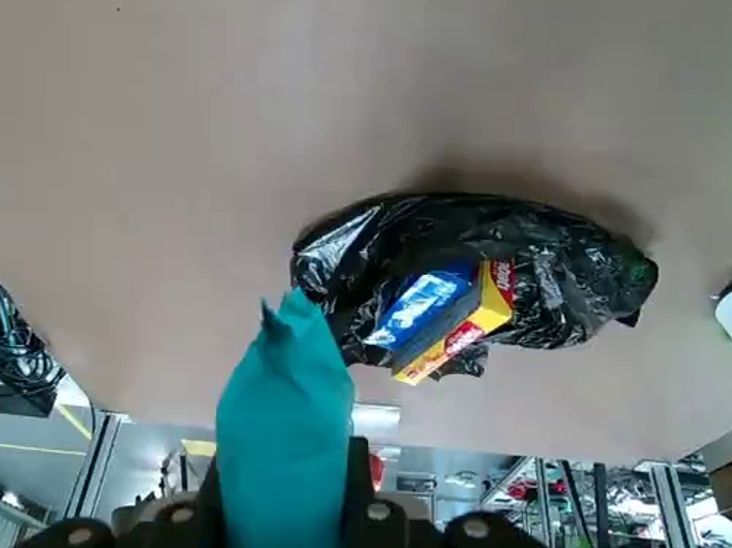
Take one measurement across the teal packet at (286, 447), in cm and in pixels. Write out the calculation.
True size ≈ 2.8 cm
Edge pixels: (216, 444), (346, 450)
Size in pixels = √((346 - 216)² + (450 - 444)²) = 130 px
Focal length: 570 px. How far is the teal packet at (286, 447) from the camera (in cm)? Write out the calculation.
Depth = focal length · true size / size in pixels = 570 · 2.8 / 130 = 12.3 cm
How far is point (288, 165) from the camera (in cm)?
55.7
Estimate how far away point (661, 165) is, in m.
0.515
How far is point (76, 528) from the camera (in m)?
0.105
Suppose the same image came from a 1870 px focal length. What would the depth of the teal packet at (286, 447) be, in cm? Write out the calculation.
Depth = focal length · true size / size in pixels = 1870 · 2.8 / 130 = 40.3 cm
